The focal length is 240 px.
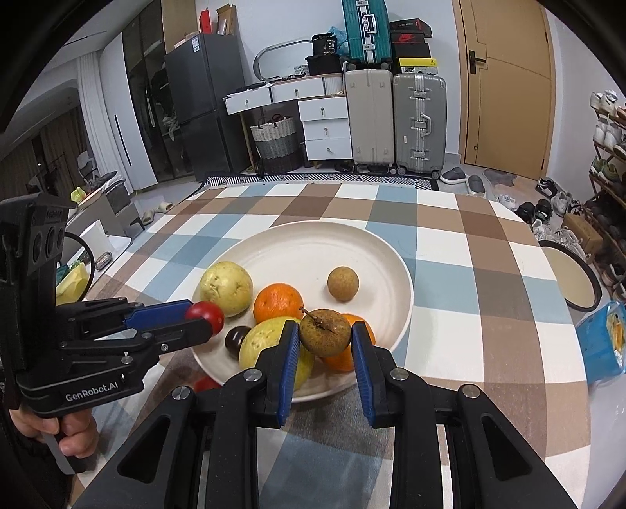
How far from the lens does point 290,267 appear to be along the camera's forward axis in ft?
0.821

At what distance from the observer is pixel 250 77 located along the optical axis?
5.248 ft

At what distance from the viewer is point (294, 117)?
5.617 feet

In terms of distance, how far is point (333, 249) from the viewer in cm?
25.8

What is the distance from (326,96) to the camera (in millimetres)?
1319

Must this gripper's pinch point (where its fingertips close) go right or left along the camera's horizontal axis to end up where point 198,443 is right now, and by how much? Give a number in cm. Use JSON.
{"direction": "left", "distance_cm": 4.2}

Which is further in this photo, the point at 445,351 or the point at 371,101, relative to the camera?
the point at 371,101

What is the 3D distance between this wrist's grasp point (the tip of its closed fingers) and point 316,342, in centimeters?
1.9

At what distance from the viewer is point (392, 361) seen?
88 mm

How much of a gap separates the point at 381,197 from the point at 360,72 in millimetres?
1384

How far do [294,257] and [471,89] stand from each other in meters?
2.121

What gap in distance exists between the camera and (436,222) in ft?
0.954

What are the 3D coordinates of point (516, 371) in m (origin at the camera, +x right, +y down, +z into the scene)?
(0.154, 0.081, 0.133)

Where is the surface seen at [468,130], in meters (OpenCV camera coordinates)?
(1.218, -1.181, 1.489)

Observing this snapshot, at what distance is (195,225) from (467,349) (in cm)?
42.5

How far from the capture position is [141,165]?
2179 mm

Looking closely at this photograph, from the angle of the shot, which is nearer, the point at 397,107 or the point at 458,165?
the point at 397,107

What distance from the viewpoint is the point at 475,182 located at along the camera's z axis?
1.237 metres

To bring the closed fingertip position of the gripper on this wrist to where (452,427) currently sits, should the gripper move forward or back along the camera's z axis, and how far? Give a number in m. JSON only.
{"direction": "back", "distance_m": 0.069}

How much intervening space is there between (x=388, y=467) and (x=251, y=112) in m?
2.396

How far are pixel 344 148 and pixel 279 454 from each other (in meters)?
1.755

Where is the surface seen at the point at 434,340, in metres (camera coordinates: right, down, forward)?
(0.088, 0.056, 0.172)

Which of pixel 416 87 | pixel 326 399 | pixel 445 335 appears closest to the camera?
pixel 326 399

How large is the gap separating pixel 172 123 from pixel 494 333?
278.5 cm

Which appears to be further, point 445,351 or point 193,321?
point 445,351

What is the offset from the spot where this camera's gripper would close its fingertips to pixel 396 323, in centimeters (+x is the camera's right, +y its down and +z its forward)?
(5.4, 0.3, 4.4)

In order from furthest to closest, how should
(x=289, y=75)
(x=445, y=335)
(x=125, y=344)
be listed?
(x=289, y=75), (x=445, y=335), (x=125, y=344)
